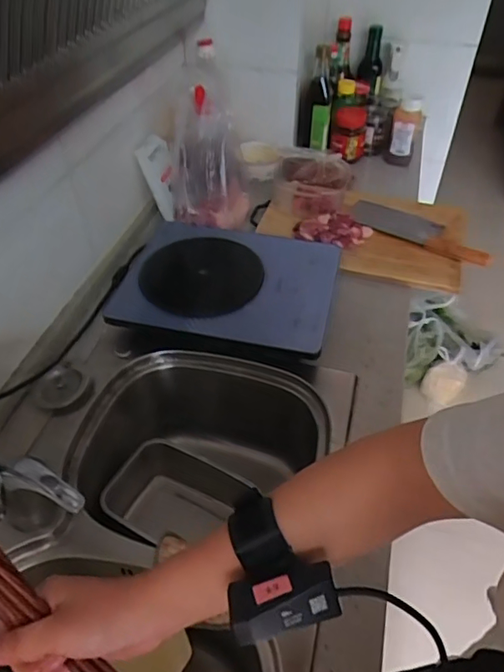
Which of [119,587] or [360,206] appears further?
[360,206]

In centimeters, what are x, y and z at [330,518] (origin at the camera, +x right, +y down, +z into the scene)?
(5.3, 12.4, 35.3)

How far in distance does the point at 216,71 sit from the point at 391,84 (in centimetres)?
46.2

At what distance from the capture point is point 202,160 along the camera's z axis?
36.80 inches

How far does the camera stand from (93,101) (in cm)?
111.2

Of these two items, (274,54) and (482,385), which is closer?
(274,54)

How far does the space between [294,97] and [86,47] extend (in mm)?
419

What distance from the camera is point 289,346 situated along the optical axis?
2.481 feet

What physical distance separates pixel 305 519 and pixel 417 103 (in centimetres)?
108.5

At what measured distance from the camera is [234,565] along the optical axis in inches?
14.10

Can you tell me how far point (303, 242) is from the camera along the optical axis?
939 millimetres

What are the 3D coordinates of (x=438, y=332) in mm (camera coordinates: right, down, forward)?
(557, -11, 1550)

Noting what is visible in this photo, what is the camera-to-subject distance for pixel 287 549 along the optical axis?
353 mm

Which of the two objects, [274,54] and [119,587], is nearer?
[119,587]

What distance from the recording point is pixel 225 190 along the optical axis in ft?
3.138

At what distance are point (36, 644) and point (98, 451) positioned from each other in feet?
1.585

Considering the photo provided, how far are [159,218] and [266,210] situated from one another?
21.4 cm

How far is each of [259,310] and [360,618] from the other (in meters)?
0.436

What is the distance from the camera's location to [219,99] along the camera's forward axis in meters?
1.100

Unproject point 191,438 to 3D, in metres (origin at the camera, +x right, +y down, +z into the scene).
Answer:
(-0.104, 0.177, 0.894)

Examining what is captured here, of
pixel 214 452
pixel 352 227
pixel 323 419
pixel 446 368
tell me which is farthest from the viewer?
pixel 446 368

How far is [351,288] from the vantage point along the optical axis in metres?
0.899

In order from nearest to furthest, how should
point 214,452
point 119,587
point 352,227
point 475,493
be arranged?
point 475,493, point 119,587, point 214,452, point 352,227
